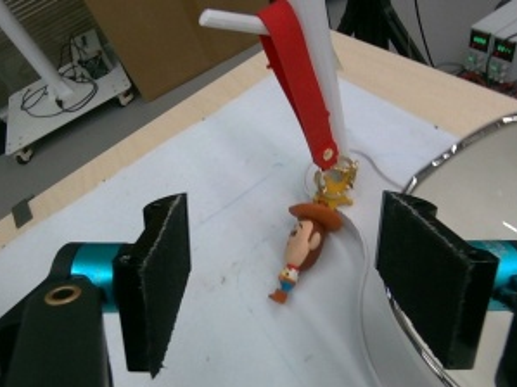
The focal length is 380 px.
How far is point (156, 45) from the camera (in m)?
1.608
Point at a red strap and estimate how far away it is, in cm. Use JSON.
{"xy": [284, 45], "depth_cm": 19.1}
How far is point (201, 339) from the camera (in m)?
0.253
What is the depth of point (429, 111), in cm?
32.9
